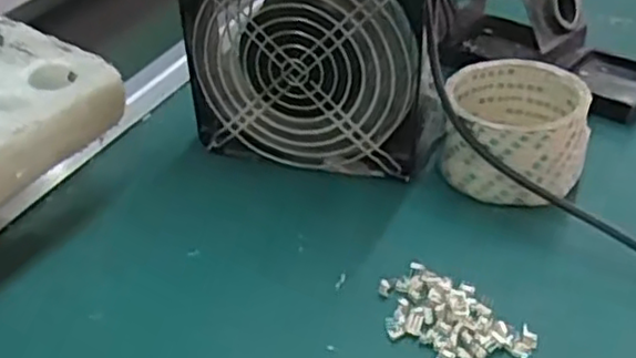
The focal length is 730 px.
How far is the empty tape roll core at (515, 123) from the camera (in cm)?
44.9
